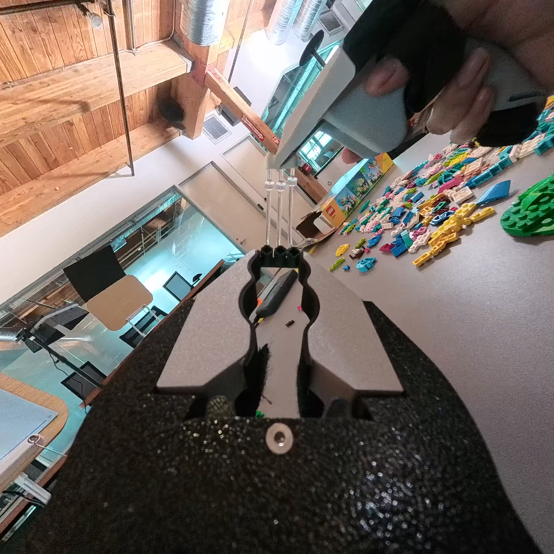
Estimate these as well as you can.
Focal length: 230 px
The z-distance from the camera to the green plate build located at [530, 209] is 168 mm.
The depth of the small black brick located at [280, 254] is 134 mm.
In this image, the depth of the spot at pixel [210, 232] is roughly 4280 mm.
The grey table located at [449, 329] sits 159 mm from the camera.
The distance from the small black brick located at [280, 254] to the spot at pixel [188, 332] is 71 mm.
